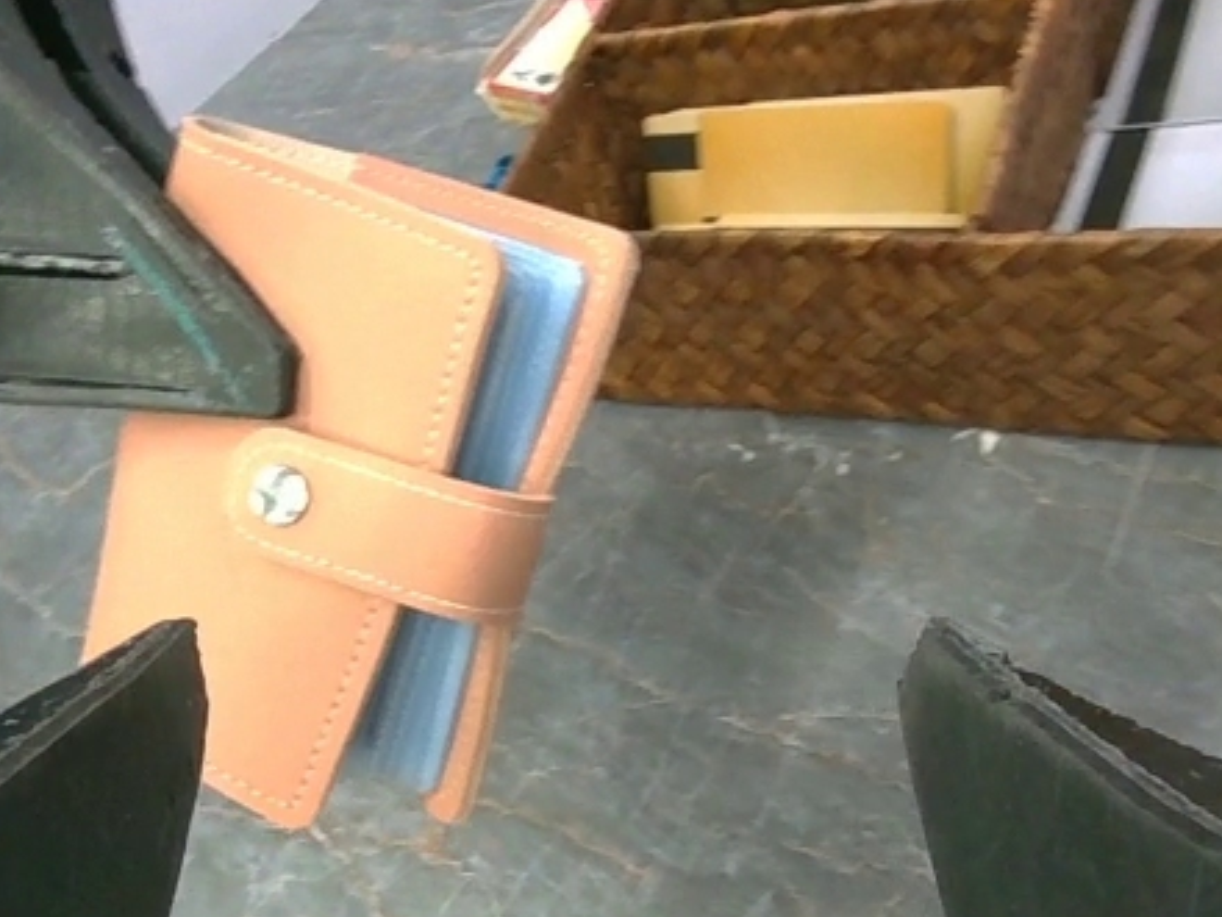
To sit at the horizontal centre of the frame, the card holder at (x=298, y=529) should move right.
The direction the strap at (x=404, y=532) must move sideways to be horizontally centred in the image is right.
